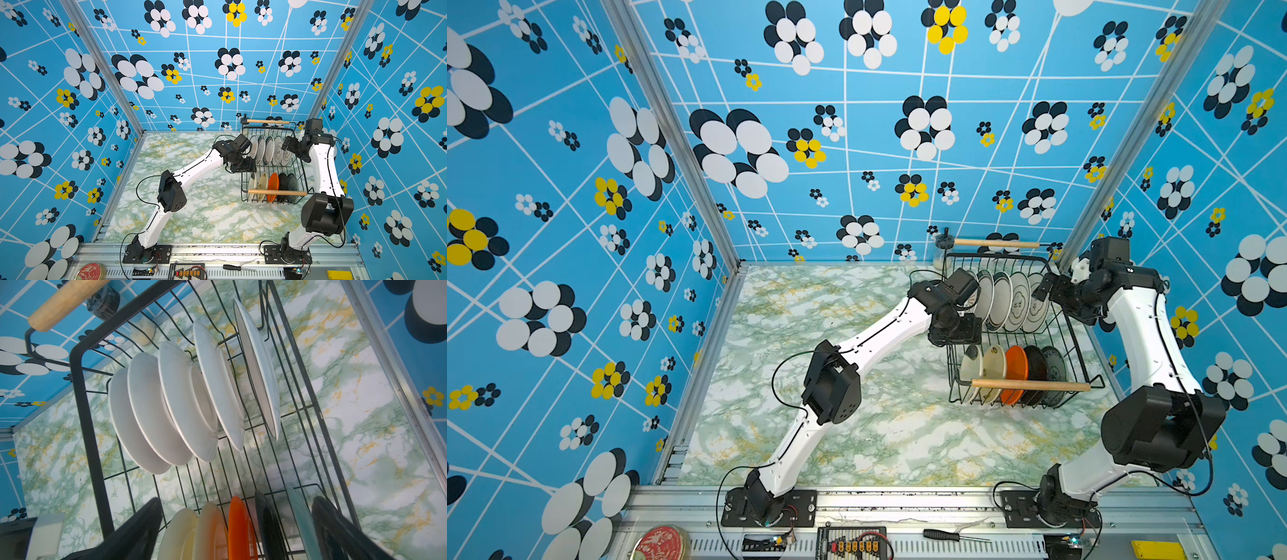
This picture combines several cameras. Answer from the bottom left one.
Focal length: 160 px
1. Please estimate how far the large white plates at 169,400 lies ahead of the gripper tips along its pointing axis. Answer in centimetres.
8.6
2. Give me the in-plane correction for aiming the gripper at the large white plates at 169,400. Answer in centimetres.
left 6.5, up 3.1
